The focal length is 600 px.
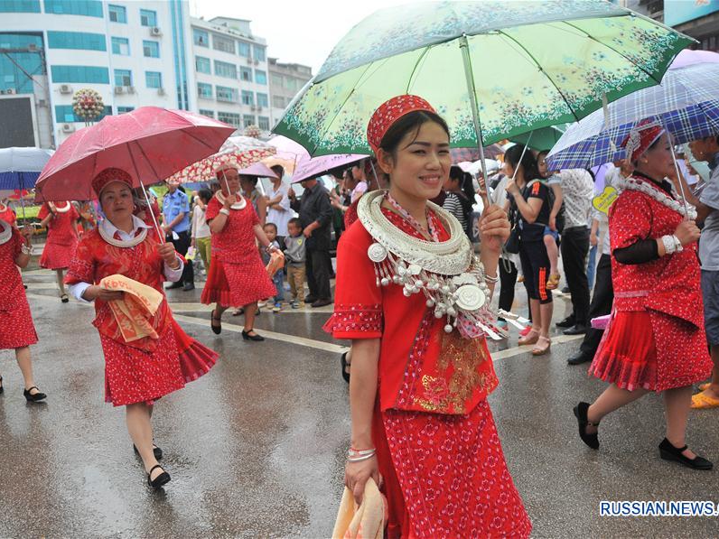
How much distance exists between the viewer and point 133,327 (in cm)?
354

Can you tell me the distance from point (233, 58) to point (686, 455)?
246 ft

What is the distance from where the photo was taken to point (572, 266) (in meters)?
6.04

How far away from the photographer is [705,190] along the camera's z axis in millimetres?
3851

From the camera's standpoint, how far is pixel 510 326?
6.88 metres

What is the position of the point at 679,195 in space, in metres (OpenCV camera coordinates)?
(1.80, -0.42, 3.39)

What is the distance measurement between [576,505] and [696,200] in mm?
2129

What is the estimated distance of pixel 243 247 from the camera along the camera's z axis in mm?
6777

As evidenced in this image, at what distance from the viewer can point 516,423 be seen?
13.4 feet

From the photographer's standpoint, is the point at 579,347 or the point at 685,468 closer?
the point at 685,468

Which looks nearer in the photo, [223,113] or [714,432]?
[714,432]

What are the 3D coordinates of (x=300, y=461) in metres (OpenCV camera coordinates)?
(-0.37, 1.20, 3.77)

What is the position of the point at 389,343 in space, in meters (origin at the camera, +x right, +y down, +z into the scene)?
(0.09, 0.23, 1.87)

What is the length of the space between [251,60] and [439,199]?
7525cm

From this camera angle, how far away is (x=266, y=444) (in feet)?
13.3

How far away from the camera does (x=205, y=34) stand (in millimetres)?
67553

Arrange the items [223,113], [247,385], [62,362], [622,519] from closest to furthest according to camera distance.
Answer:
[622,519], [247,385], [62,362], [223,113]

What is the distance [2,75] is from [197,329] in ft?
196

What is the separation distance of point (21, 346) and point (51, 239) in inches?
200

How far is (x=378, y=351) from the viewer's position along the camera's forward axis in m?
1.86

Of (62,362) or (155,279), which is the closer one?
(155,279)

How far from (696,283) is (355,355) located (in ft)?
7.44

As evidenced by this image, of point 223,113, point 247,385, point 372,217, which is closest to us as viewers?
point 372,217
